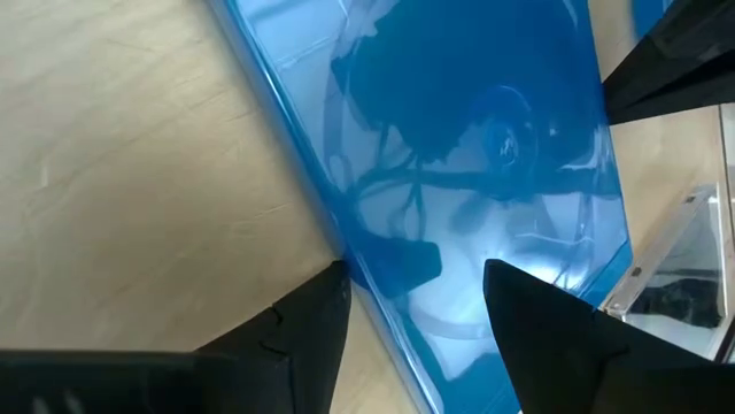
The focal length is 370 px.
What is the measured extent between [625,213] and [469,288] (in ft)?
0.41

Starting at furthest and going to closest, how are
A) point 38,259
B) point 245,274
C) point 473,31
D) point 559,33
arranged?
point 559,33 → point 473,31 → point 245,274 → point 38,259

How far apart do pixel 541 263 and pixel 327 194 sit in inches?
4.23

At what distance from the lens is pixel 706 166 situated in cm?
26.5

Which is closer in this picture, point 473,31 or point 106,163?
point 106,163

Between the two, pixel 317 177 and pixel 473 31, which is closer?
pixel 317 177

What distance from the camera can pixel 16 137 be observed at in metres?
0.07

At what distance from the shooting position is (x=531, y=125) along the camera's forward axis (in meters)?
0.15

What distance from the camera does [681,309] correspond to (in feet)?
0.83

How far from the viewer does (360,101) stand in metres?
0.11

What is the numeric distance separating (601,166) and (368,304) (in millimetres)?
139

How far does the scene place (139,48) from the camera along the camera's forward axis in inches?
3.05

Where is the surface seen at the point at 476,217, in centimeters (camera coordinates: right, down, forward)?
(3.8, 0.2, 13.6)

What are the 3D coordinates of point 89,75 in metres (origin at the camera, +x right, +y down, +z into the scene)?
(-0.056, -0.027, 0.073)

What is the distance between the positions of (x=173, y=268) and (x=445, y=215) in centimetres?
8.4

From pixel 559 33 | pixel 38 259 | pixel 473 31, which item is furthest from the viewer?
pixel 559 33

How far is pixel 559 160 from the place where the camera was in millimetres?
161

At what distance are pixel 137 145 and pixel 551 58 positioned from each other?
15.1 cm

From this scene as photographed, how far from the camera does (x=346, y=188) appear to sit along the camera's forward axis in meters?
0.11

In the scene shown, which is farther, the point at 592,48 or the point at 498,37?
the point at 592,48

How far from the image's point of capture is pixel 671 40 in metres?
0.14

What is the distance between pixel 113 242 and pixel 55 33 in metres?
0.04

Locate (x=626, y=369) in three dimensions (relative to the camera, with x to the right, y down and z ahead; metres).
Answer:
(0.036, 0.022, 0.051)
